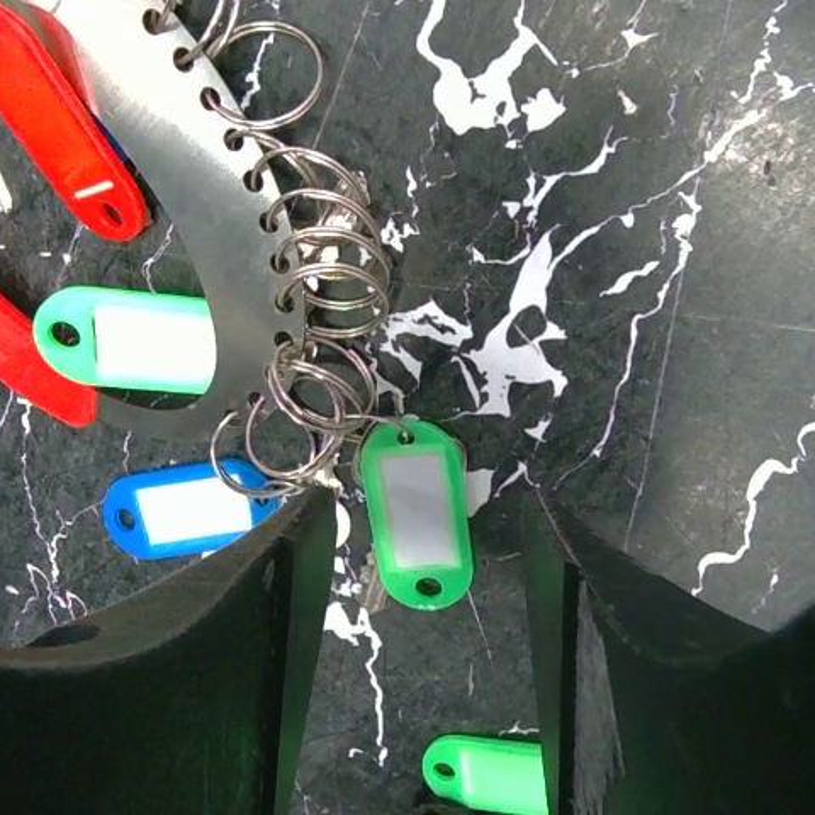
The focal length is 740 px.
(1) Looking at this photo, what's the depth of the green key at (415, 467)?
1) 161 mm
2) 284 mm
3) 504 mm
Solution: 1)
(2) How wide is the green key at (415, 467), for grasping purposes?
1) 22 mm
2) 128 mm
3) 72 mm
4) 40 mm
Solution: 1)
